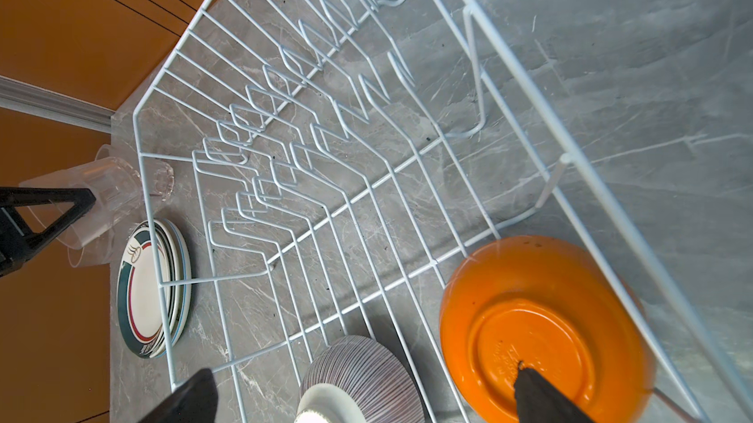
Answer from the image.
<question>Which way, left or right, should the orange bowl at (531, 306) be pushed, as seen from the camera, to bring it to the middle of the picture?
1) left 2) right</question>
<answer>1</answer>
<question>If this image were projected onto a see-through screen, is the orange bowl at (531, 306) on the right or left for viewers behind the screen?
1) right 2) left</question>
<answer>2</answer>
